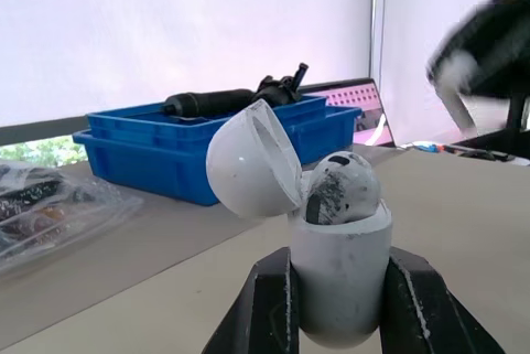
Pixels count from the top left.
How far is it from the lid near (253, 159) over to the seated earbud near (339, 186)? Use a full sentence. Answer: Taking depth into account, the lid near (253, 159) and the seated earbud near (339, 186) are 1.6 cm apart.
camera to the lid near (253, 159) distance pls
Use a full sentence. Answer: Relative to the camera, the lid near (253, 159) sits at a depth of 7.3 cm.
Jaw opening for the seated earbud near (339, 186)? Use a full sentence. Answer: The width of the seated earbud near (339, 186) is 1.3 cm.
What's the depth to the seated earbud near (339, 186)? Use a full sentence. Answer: The estimated depth of the seated earbud near (339, 186) from the camera is 7.8 cm.
